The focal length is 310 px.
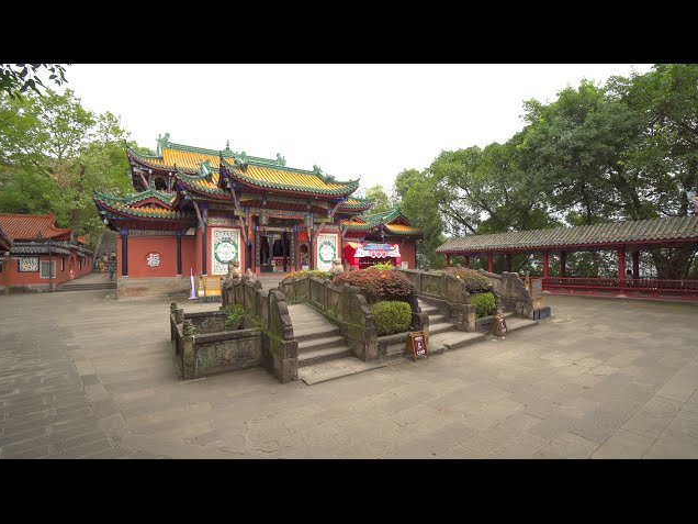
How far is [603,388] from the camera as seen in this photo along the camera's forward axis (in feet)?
14.6

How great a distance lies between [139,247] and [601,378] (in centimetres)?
1819

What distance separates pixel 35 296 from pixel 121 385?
20.6 metres

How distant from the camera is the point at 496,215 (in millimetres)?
20890

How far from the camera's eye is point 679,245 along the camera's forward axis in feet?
42.8

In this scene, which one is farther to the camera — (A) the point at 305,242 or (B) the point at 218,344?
(A) the point at 305,242

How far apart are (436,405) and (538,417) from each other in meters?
1.14

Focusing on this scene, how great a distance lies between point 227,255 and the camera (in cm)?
1464

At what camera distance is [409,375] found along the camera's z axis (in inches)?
202

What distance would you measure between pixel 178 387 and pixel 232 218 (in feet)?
37.3

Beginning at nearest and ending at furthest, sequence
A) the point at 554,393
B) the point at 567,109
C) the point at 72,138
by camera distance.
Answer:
the point at 554,393 < the point at 567,109 < the point at 72,138

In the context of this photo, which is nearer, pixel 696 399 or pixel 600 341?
pixel 696 399

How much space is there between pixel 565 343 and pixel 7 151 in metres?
37.4

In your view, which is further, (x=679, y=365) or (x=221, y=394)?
(x=679, y=365)

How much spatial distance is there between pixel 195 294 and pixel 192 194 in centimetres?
448

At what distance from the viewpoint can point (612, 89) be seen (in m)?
16.1

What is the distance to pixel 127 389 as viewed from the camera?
14.7 feet

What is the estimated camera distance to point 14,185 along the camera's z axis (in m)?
26.0

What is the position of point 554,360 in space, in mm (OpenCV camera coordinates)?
(3826, 1834, 5761)

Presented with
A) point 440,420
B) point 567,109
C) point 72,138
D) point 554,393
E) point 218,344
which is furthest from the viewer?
point 72,138

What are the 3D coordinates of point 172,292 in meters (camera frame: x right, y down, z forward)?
(-8.82, 1.53, 15.42)

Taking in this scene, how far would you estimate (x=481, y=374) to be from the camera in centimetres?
513

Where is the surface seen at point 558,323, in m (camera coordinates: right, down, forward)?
(6.10, 1.79, 9.04)
